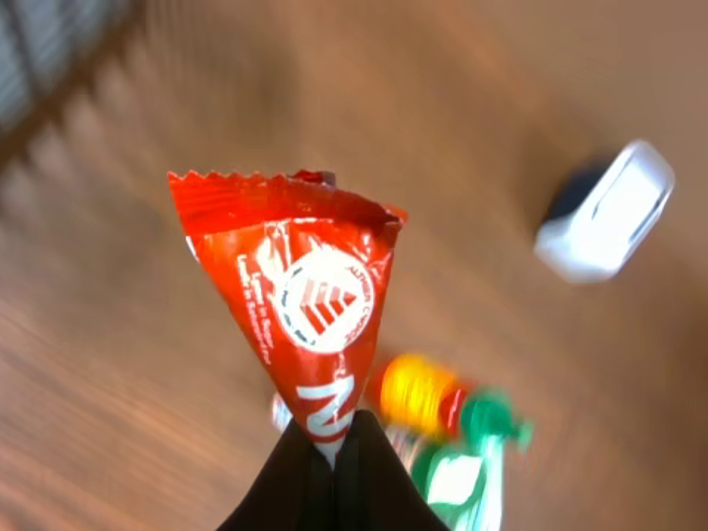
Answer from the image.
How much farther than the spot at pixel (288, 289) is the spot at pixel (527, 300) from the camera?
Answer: 492 millimeters
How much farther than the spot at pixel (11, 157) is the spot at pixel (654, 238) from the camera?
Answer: 328 millimeters
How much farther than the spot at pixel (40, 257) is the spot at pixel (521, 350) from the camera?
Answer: 207 millimeters
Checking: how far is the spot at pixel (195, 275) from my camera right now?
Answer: 399 millimeters
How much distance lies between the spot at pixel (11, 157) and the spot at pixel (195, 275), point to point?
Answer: 160 millimeters
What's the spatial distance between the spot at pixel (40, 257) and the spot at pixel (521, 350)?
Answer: 487 millimeters
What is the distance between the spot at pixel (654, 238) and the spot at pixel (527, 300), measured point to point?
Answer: 250 millimeters
